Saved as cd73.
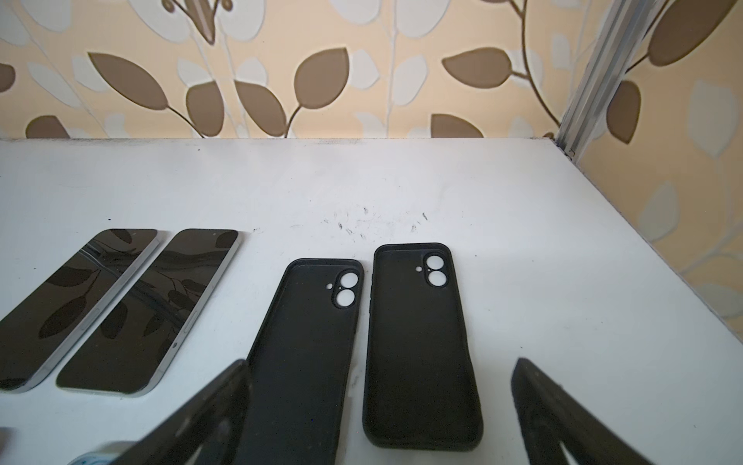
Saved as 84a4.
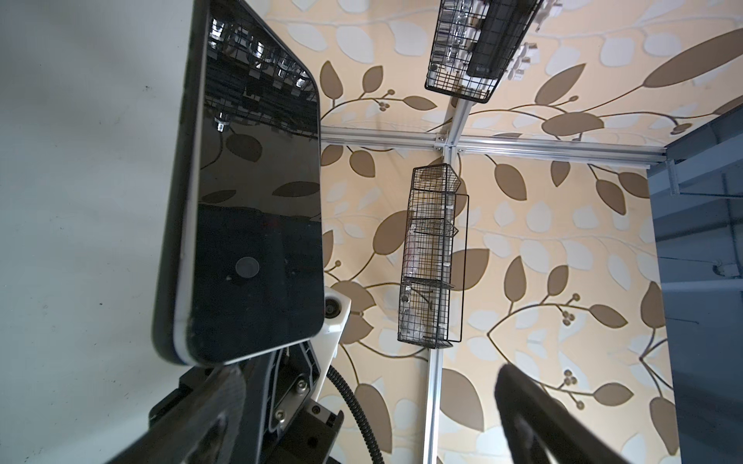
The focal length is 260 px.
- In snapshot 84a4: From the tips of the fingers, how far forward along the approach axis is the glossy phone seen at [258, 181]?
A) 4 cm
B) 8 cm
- A) 4 cm
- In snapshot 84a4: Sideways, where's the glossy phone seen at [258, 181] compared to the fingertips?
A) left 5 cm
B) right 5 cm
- A) left 5 cm
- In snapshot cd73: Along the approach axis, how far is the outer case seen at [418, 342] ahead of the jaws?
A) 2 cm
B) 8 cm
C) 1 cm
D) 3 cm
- B) 8 cm
